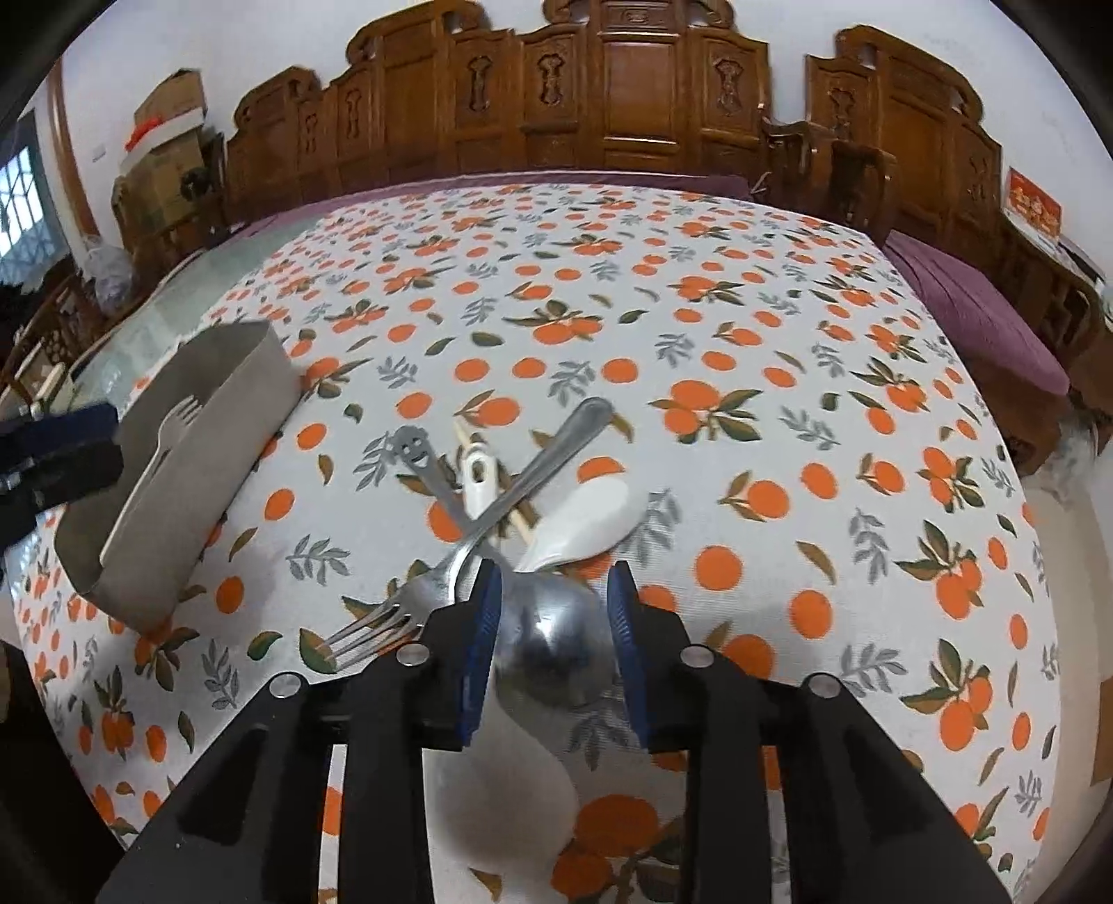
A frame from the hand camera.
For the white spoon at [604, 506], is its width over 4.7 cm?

No.

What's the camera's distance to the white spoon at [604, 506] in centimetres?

16.8 cm.

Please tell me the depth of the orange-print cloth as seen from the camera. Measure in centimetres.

16.8 cm.

